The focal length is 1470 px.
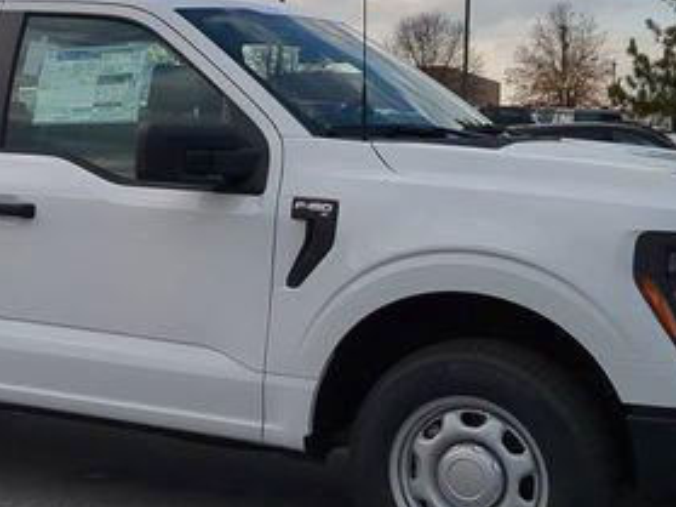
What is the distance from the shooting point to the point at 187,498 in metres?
5.82

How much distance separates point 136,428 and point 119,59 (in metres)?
1.30

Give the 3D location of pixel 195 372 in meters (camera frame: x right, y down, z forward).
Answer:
(-0.47, 0.39, 4.87)

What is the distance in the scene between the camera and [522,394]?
4437 mm

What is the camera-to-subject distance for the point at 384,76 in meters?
5.55

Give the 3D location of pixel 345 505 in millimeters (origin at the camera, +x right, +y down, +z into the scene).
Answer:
(26, 990, 5821)

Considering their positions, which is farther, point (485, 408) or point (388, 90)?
point (388, 90)

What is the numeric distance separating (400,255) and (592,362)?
2.17 feet

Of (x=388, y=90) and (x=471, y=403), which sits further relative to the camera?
(x=388, y=90)

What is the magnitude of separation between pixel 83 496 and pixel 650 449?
241cm

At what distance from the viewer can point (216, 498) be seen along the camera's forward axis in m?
5.84

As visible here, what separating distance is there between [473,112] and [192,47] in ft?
4.61

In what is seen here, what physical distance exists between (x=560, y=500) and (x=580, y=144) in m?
1.41

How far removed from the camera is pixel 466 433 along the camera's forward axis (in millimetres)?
4559

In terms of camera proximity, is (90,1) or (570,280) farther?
(90,1)

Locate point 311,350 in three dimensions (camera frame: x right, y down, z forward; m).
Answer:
(-0.09, 0.31, 4.72)

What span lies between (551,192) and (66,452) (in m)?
2.93

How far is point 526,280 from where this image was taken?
14.5 feet

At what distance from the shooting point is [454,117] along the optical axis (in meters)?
5.60

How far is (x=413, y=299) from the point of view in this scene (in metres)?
4.65

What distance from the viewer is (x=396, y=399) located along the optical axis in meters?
4.62
